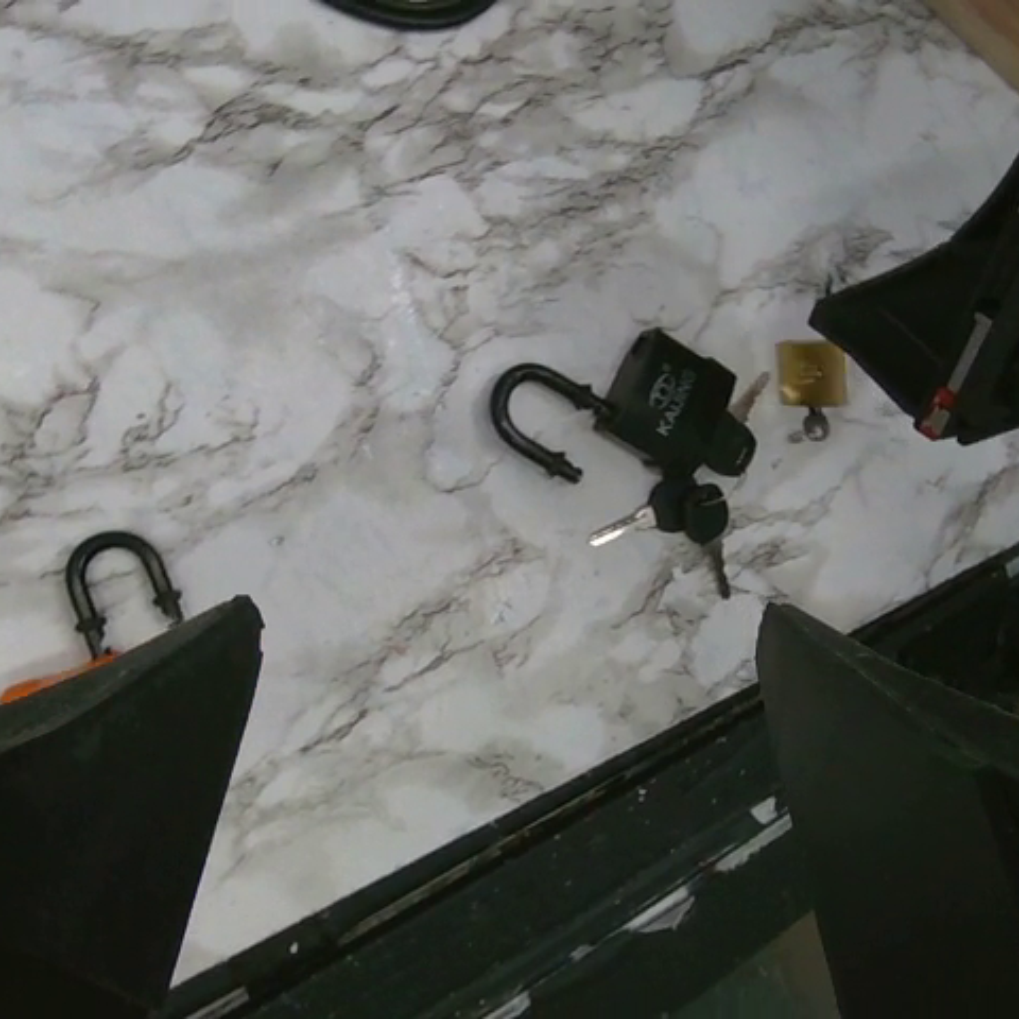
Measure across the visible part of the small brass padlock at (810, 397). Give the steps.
Actual size ~ 5.2 cm
Endpoints: (810, 340), (810, 438)
Size in pixels = 438 - 340 = 98 px
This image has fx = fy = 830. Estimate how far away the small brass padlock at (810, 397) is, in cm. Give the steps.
Depth = focal length * actual size / size in pixels = 830 * 5.2 / 98 = 44.0 cm
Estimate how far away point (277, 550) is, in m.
0.32
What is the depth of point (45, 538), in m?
0.29
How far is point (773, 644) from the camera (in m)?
0.14
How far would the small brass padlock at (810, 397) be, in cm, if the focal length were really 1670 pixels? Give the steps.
Depth = focal length * actual size / size in pixels = 1670 * 5.2 / 98 = 88.6 cm
